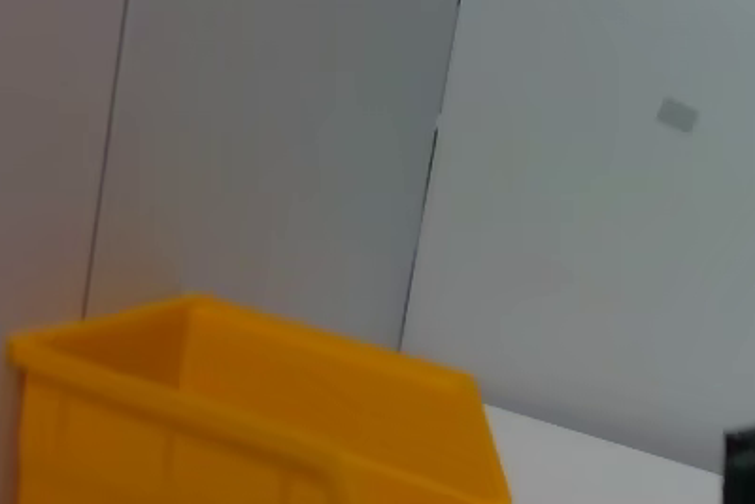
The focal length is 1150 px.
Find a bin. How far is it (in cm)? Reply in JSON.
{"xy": [259, 465], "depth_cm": 50.3}
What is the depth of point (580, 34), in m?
0.956
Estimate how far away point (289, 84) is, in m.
0.744
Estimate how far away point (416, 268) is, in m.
1.013
